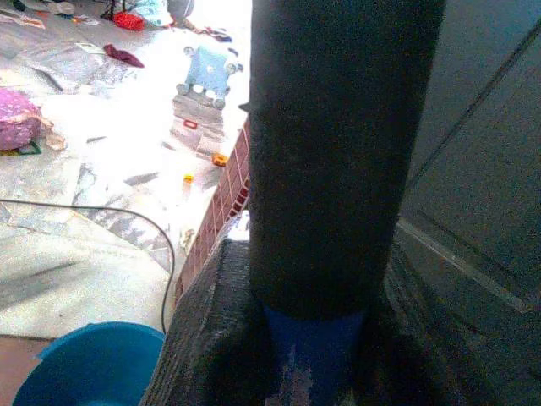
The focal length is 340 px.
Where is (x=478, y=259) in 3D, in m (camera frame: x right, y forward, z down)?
(0.321, 0.530, 0.093)

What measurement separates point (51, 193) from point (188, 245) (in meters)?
0.462

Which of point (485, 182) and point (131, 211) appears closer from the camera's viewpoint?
point (485, 182)

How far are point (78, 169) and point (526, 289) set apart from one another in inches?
51.13

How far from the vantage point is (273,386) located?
0.066 meters

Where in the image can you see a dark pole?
(325, 152)

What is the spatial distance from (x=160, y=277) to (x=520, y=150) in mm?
904

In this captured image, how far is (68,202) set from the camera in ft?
3.560

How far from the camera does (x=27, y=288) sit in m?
0.836

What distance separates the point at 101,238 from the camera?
102.7cm

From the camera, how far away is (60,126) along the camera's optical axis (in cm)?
136.3

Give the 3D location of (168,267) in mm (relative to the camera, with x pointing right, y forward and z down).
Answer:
(-312, 1046, 209)

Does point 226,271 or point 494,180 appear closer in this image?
point 226,271

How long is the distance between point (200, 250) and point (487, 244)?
0.571m

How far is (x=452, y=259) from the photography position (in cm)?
55.0

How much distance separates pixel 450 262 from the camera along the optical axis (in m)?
0.552

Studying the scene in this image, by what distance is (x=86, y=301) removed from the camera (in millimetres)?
866

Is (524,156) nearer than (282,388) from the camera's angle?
No
